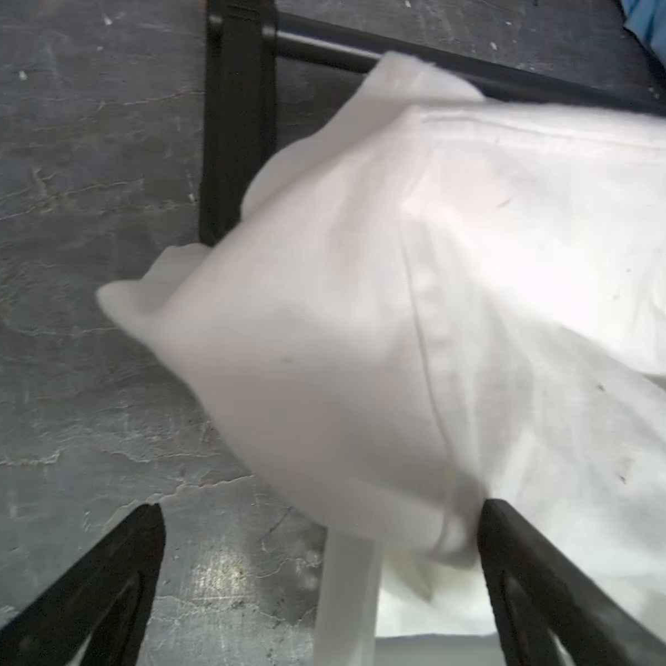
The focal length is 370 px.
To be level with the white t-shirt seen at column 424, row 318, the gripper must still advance 2.5 cm.
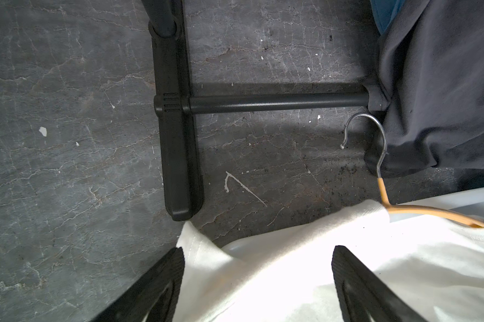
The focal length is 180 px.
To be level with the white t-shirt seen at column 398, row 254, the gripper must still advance 7.8 cm.
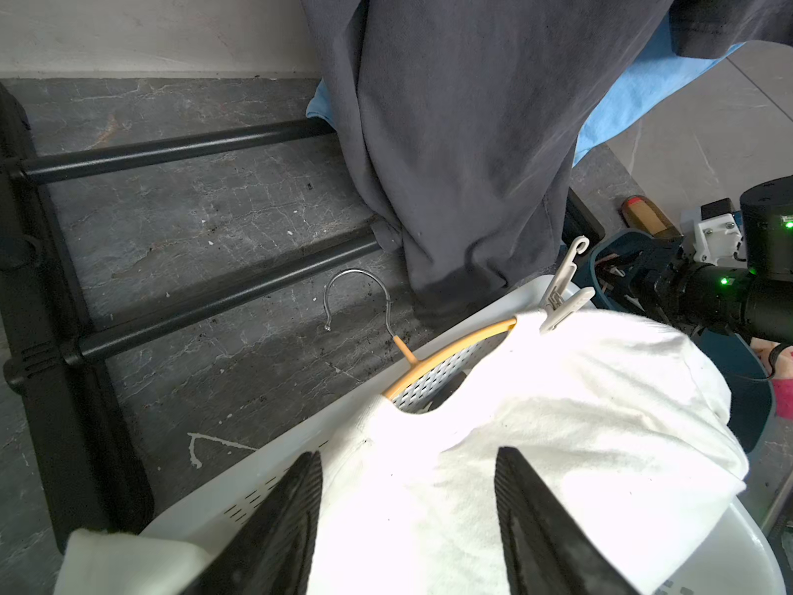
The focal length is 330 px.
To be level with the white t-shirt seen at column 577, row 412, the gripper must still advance 11.4 cm.
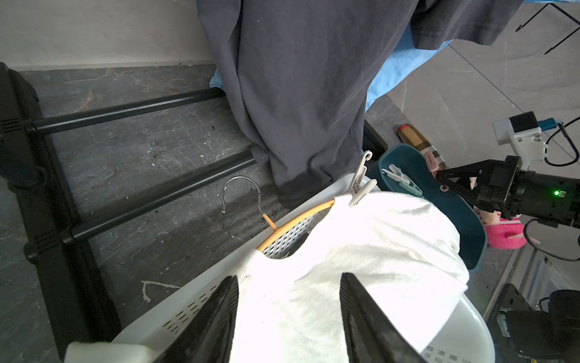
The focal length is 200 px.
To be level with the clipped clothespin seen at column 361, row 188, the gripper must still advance 15.4 cm.
